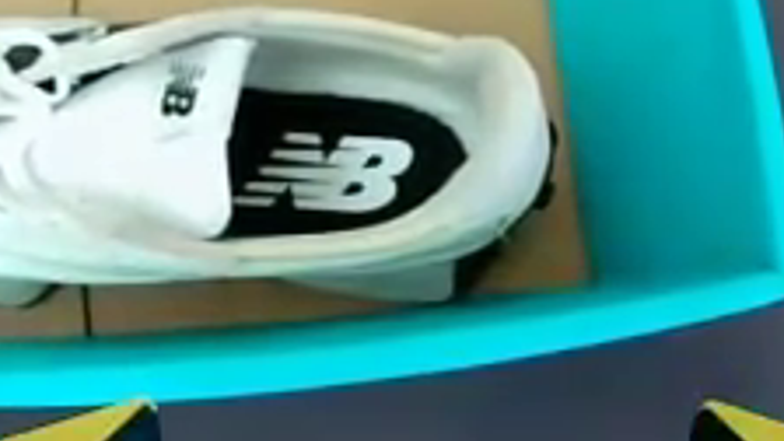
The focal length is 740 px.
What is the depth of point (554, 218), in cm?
30.8
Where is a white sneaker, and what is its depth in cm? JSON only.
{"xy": [337, 152], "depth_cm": 25.4}
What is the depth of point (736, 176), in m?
0.195
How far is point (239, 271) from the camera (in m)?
0.192
